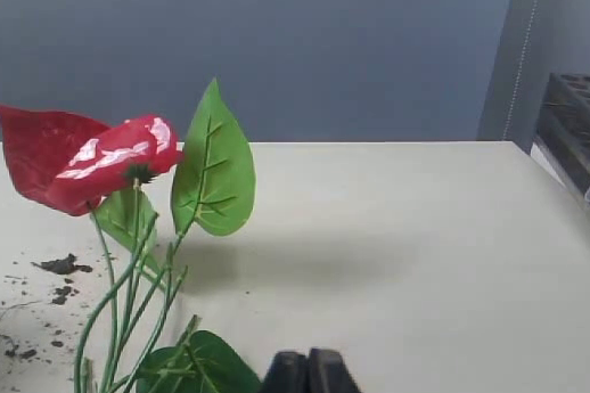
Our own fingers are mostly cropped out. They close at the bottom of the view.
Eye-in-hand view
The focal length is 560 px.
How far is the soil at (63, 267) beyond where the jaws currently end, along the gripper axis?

It's 33.7 centimetres.

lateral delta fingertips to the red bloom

About 18.9 centimetres to the left.

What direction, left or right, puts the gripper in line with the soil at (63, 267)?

Left!

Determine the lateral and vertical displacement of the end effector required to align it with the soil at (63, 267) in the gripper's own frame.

It's 20.3 centimetres to the left and 11.4 centimetres down.

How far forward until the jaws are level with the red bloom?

34.5 centimetres forward.

